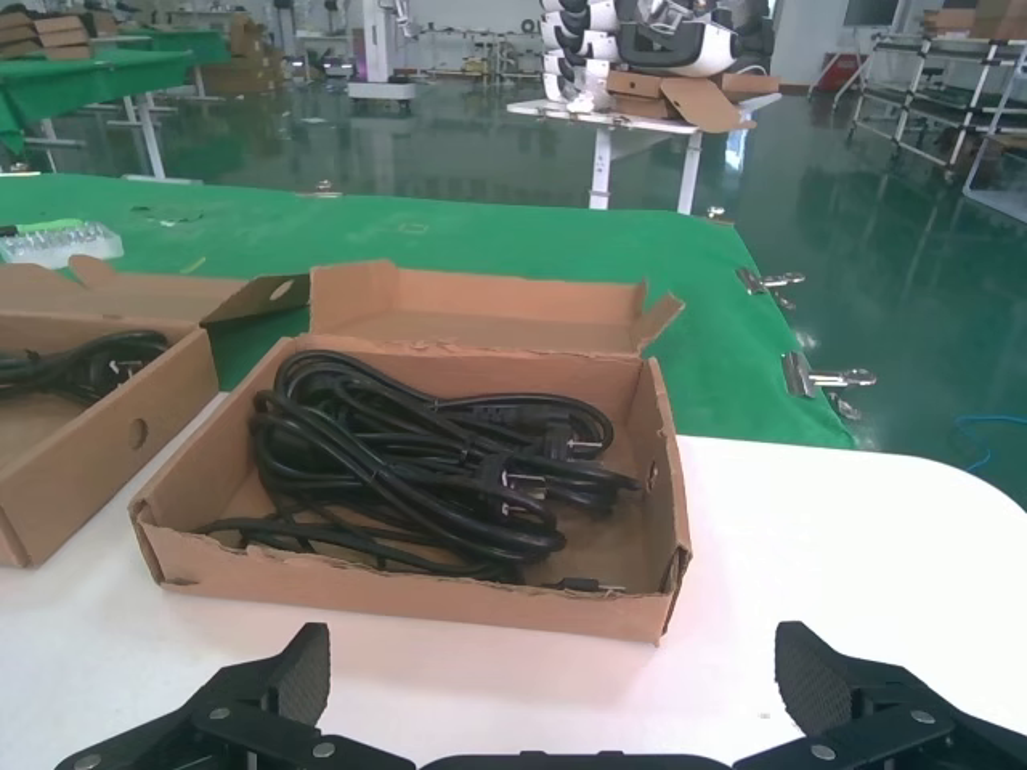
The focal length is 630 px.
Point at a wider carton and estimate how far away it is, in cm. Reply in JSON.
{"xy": [493, 313], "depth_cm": 60.0}
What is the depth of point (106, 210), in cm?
84.6
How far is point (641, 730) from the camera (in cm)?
24.9
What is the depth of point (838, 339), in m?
2.04
